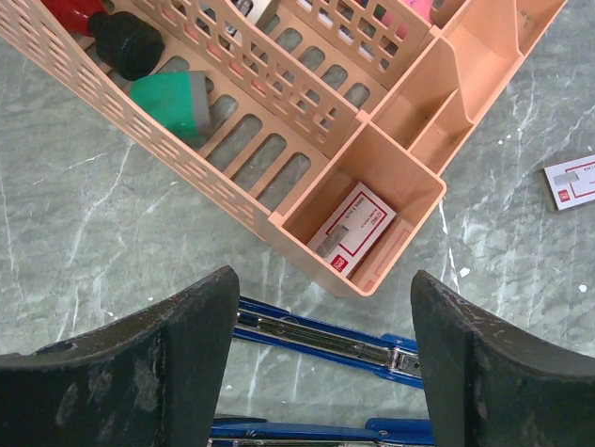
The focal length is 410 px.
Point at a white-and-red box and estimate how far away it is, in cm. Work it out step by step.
Location: (351, 231)
Edges: (333, 213), (371, 245)
Apparent size = √((371 - 333)² + (245 - 213)²) = 50 px
Physical size ≈ 3.7 cm
Depth = focal length × physical size / apparent size = 410 × 3.7 / 50 = 30.3 cm
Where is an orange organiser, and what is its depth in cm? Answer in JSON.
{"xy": [433, 71], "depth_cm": 28.3}
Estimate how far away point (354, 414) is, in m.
0.294
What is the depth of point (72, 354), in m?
0.070
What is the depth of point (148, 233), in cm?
28.7
